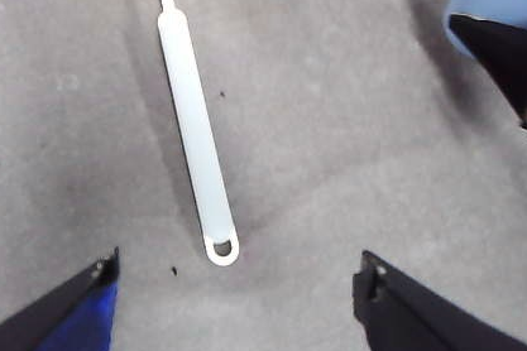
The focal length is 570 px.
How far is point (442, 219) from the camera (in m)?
0.370
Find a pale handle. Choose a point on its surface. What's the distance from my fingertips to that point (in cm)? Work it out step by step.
Where the fingertips would meet: at (238, 271), depth ≈ 13.3 cm
Pale handle: at (173, 29), depth ≈ 36.6 cm
Forward = object depth - fingertip depth = 36.6 - 13.3 = 23.3 cm
Right of the fingertips ≈ -4.1 cm
Down from the fingertips ≈ -10.8 cm
Total distance = √(forward² + right² + down²) = √(23.3² + (-4.1)² + (-10.8)²) = 26.0 cm
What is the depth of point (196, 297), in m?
0.326
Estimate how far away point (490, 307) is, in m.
0.351
